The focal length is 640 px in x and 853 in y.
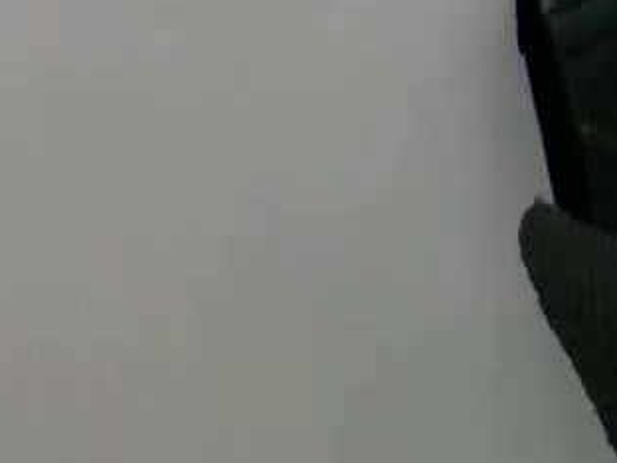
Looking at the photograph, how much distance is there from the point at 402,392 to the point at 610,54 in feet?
0.762

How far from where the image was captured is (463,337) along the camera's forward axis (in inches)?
20.78

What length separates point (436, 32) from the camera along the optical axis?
51.0 cm

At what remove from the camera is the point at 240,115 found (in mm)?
498

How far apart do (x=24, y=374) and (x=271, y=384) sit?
20.0cm

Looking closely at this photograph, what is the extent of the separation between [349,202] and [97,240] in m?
0.198

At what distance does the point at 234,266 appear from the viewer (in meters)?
0.505

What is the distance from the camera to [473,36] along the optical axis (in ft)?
1.685

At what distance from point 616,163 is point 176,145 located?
31.2 cm

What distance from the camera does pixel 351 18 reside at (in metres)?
0.503

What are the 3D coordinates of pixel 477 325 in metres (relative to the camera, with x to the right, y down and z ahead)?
(0.125, 0.054, 0.528)

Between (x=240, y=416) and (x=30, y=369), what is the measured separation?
0.172 m

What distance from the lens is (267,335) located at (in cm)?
51.1

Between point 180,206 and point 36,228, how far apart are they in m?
0.118

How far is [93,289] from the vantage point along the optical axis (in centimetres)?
49.4

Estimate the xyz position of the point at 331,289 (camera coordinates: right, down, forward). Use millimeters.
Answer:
(15, 34, 514)

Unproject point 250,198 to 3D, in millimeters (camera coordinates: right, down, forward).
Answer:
(-47, -18, 503)

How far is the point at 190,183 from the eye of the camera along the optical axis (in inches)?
19.57
